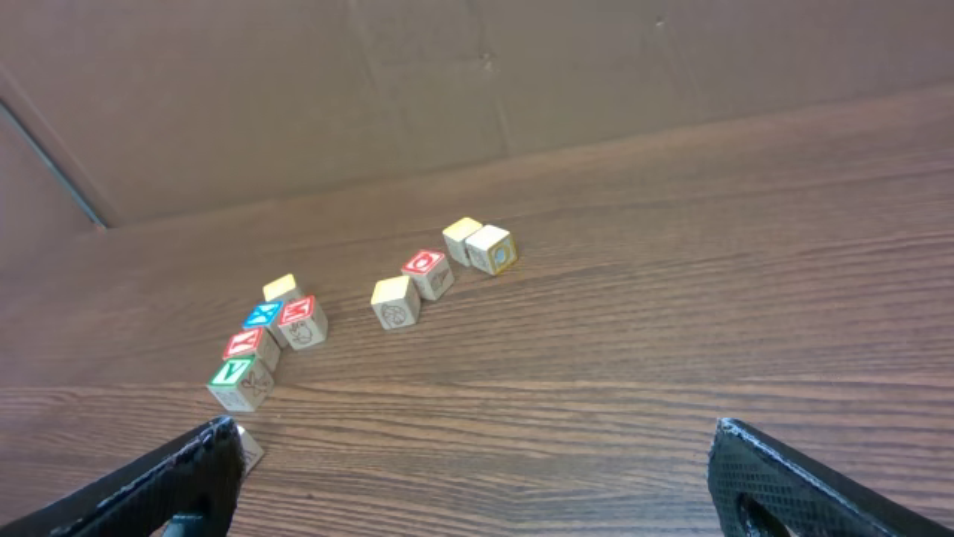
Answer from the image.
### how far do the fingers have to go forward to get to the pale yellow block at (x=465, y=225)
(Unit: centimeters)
35.6cm

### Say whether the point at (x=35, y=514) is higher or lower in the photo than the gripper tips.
lower

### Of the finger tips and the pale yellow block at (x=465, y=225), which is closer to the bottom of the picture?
the finger tips

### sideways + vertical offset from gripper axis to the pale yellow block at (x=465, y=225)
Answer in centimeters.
left 0.9cm; down 8.2cm

